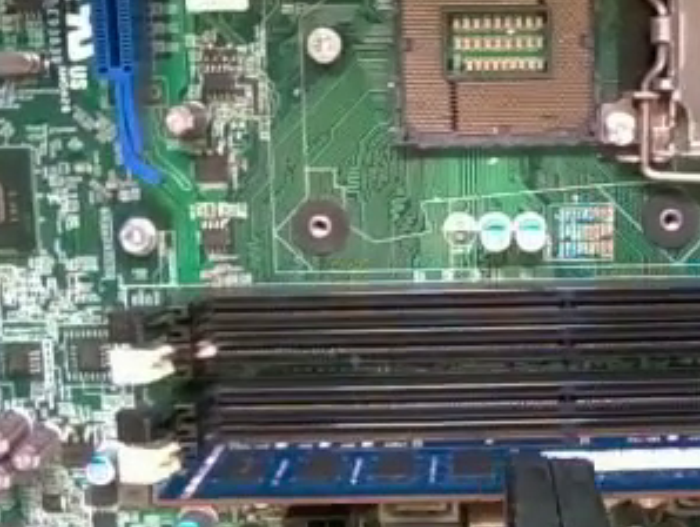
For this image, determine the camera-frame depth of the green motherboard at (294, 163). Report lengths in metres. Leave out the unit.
0.201
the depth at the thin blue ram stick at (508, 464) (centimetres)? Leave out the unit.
16.7
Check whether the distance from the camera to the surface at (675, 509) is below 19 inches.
yes
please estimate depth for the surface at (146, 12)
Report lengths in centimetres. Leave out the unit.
19.8
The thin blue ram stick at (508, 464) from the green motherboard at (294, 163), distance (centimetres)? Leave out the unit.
7.8
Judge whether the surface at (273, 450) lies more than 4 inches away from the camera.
yes
